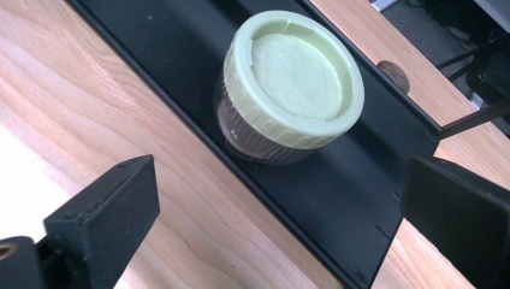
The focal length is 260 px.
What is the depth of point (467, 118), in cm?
24.7
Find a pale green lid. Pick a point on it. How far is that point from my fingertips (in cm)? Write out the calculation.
Where the fingertips would meet: pixel (275, 159), depth ≈ 11.2 cm
Pale green lid: pixel (292, 77), depth ≈ 14.6 cm
Forward = object depth − fingertip depth = 14.6 − 11.2 = 3.4 cm
Right of the fingertips ≈ 1.3 cm
Down from the fingertips ≈ -4.4 cm
Distance = √(forward² + right² + down²) = √(3.4² + 1.3² + (-4.4)²) = 5.7 cm
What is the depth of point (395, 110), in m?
0.27
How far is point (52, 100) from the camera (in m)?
0.17
